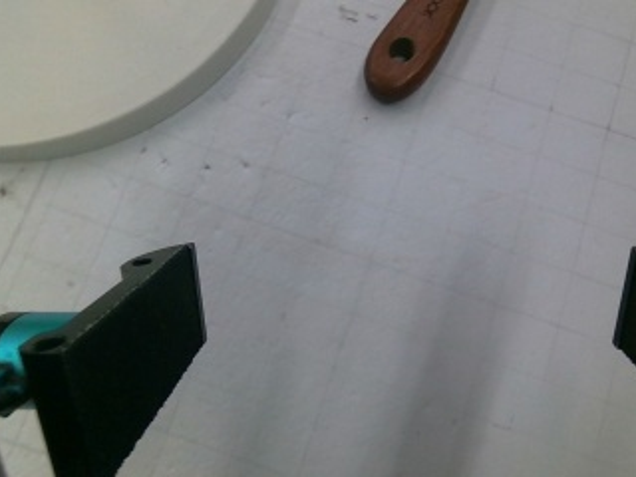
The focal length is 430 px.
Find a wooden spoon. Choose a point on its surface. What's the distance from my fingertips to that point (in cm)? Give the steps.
Where the fingertips would meet: at (402, 267), depth: about 11.4 cm
Wooden spoon: at (408, 48), depth: about 16.0 cm
Forward = object depth - fingertip depth = 16.0 - 11.4 = 4.6 cm
Right of the fingertips: about 0.6 cm
Down from the fingertips: about -7.8 cm
Straight-line distance = sqrt(forward^2 + right^2 + down^2) = sqrt(4.6^2 + 0.6^2 + (-7.8)^2) = 9.1 cm
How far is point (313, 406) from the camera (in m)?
0.148
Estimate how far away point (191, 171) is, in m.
0.161
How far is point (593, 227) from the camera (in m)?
0.161
